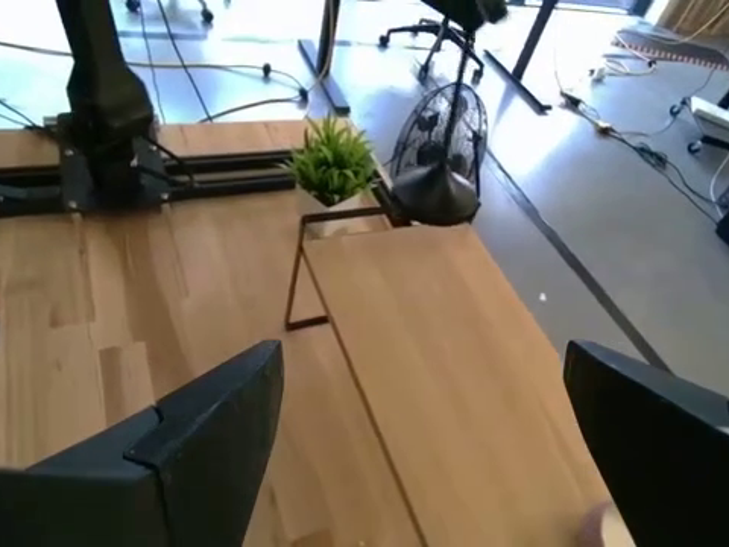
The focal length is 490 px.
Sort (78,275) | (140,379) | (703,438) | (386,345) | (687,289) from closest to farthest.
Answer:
(703,438) → (386,345) → (140,379) → (78,275) → (687,289)

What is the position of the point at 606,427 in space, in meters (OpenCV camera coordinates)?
(0.045, 0.029, 0.089)

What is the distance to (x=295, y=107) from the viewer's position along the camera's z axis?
249.6 cm

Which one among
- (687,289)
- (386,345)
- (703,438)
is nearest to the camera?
(703,438)

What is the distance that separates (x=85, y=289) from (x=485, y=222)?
1882 millimetres

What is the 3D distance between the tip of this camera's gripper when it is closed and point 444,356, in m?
0.332

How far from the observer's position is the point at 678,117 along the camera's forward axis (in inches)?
134.70

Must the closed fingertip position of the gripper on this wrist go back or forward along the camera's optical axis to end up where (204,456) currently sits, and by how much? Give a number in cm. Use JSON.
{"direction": "back", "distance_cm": 3.8}

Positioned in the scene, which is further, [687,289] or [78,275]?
[687,289]

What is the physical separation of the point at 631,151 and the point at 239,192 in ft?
9.732

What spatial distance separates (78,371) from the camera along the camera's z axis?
0.511m

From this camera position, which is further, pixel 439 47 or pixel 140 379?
pixel 439 47

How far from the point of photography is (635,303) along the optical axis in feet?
6.746

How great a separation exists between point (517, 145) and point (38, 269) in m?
2.604

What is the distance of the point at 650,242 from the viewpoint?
236.8 centimetres

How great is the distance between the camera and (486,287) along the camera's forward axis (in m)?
0.498

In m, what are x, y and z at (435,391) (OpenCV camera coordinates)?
(0.059, 0.098, 0.406)

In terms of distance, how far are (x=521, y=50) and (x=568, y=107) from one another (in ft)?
1.700

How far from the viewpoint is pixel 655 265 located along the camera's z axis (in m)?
2.252

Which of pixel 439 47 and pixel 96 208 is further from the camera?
pixel 439 47

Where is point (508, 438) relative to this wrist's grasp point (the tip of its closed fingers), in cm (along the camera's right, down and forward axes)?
(10.0, 11.4, 28.1)

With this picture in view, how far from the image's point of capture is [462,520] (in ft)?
1.118

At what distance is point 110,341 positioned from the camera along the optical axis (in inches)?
21.30

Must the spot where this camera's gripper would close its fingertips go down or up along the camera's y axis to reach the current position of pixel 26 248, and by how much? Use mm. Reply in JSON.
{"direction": "up", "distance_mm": 48}

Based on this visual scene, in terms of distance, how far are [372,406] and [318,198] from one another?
1.105 feet

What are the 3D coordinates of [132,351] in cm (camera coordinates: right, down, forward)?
(-24.8, 8.4, 53.8)

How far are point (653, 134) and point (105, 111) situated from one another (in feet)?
11.462
